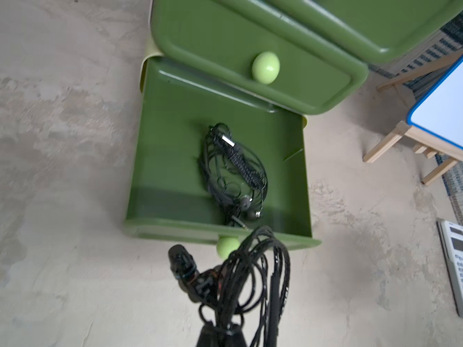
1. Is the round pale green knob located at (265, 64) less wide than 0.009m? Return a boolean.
false
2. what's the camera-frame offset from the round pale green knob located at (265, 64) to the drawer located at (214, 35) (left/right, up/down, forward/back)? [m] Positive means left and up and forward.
(0.041, 0.015, -0.010)
